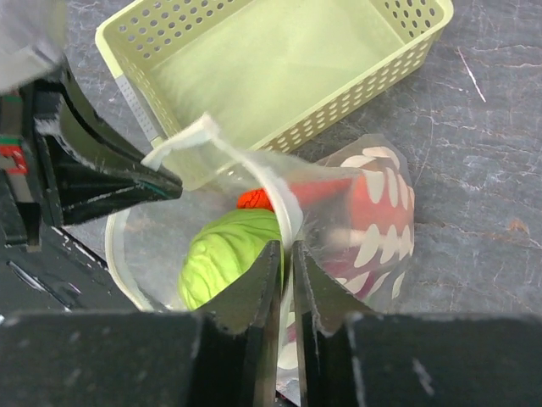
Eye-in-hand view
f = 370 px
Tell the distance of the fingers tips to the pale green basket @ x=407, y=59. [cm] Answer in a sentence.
The pale green basket @ x=407, y=59 is located 27.8 cm from the end effector's fingertips.
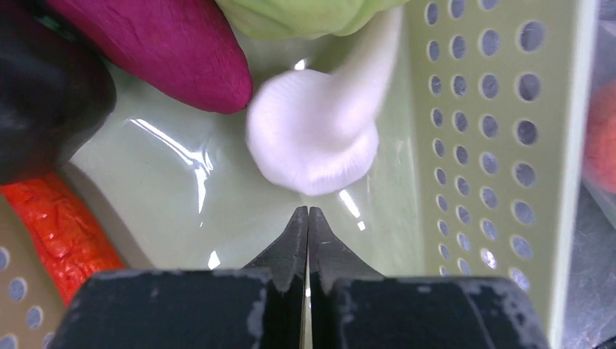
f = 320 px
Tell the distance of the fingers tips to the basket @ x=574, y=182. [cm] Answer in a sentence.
The basket @ x=574, y=182 is located 10.0 cm from the end effector's fingertips.
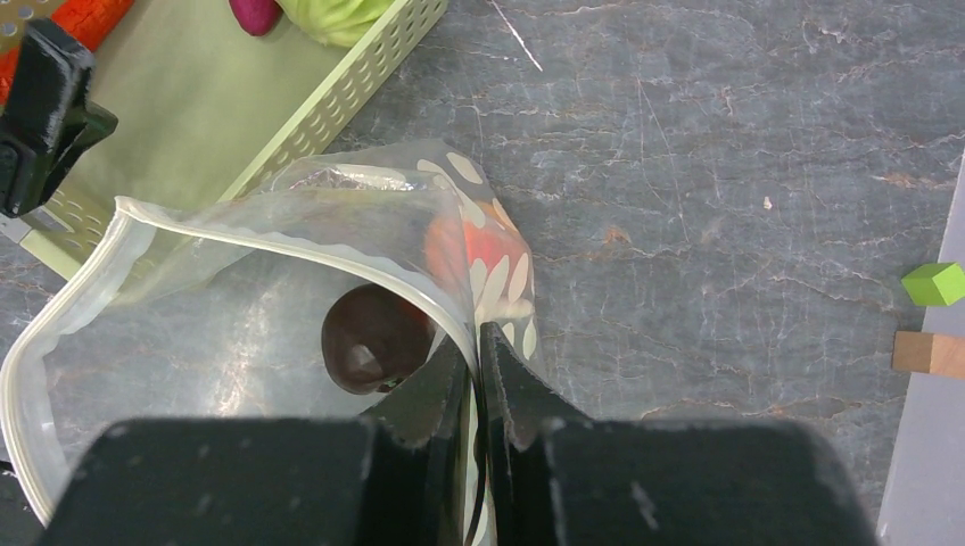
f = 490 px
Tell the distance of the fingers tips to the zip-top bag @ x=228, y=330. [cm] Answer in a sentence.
The zip-top bag @ x=228, y=330 is located 25.3 cm from the end effector's fingertips.
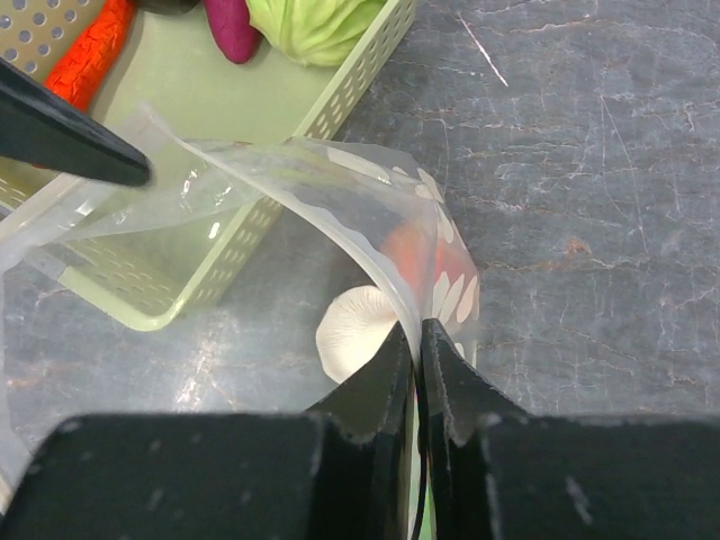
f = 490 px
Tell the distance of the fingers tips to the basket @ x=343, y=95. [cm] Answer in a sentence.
The basket @ x=343, y=95 is located 21.6 cm from the end effector's fingertips.
